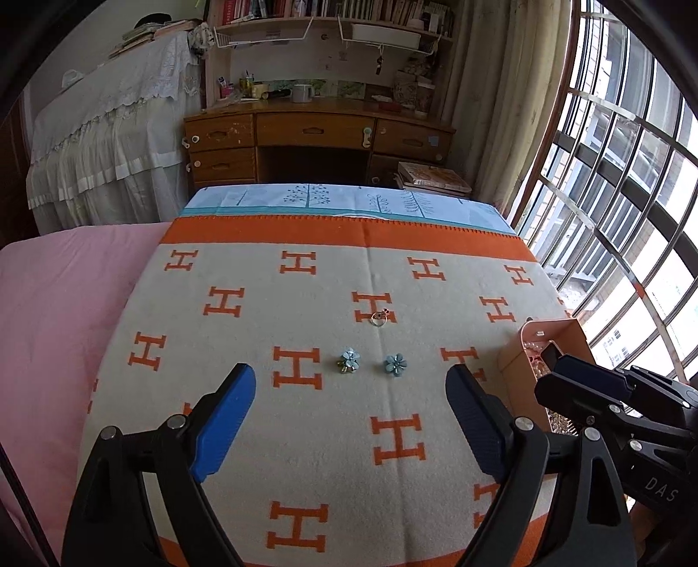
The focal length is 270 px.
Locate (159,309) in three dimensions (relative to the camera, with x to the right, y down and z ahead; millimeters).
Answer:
(-228, 16, 269)

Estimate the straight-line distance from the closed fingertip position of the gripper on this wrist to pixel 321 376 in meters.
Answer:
0.122

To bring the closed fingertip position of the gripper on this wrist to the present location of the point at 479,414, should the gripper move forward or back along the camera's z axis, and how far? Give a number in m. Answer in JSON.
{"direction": "back", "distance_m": 0.052}

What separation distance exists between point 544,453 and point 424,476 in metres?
0.170

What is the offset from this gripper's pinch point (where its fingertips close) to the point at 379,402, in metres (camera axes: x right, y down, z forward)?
(0.029, 0.062, 0.100)

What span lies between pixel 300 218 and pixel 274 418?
306mm

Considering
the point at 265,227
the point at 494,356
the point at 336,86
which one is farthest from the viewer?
the point at 336,86

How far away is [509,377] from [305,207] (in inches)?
15.69

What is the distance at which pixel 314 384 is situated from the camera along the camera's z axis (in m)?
0.236

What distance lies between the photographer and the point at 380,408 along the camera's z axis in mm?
226

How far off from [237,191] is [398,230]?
1.055ft

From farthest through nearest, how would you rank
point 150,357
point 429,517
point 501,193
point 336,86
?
point 336,86 > point 501,193 > point 150,357 > point 429,517

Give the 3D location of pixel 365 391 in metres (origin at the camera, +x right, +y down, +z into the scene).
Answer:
(0.016, 0.088, 0.237)

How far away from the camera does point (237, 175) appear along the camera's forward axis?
1.062 m

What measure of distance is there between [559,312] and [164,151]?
1469 millimetres

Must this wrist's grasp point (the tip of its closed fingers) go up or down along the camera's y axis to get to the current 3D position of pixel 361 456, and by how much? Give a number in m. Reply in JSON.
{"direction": "down", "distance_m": 0.099}

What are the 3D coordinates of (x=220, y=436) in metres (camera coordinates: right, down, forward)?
(-0.043, 0.048, 0.075)

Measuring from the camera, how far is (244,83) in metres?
1.048

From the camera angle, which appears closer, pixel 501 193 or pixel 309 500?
pixel 309 500

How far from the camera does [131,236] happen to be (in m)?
0.543

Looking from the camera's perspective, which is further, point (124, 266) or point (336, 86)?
point (336, 86)

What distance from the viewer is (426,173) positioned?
877mm

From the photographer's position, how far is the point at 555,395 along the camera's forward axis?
10.2 cm

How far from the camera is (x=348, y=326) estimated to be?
283 millimetres

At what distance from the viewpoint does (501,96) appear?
590 mm

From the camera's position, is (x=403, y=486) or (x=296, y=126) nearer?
(x=403, y=486)

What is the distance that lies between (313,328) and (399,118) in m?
1.010
